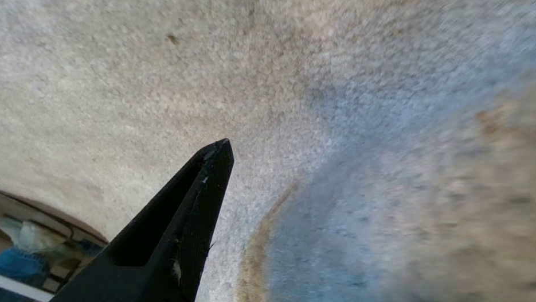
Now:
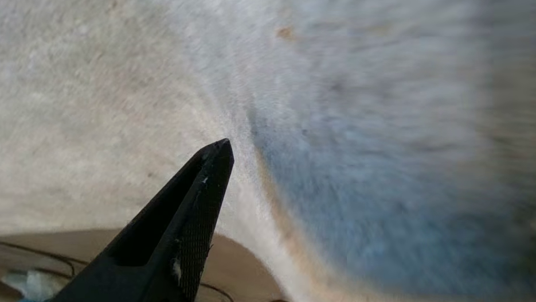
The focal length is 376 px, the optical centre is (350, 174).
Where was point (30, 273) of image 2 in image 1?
[25, 223]
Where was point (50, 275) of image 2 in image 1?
[45, 230]
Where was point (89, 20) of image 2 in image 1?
[235, 103]
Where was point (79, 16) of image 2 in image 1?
[227, 99]
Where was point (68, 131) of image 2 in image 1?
[144, 153]
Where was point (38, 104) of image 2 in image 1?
[128, 129]
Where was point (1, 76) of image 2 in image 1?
[107, 103]
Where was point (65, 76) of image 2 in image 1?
[173, 124]
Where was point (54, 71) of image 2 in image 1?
[165, 117]
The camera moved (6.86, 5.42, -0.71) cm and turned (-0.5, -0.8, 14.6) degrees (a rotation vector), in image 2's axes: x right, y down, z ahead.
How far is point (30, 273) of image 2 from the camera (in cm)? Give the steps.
Match in image 1: (25, 223)
Lens distortion: too large to triangulate
Depth by eye ≈ 82.0 cm
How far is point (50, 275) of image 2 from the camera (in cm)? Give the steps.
Match in image 1: (45, 230)
Lens distortion: too large to triangulate
Depth by eye ≈ 83.3 cm
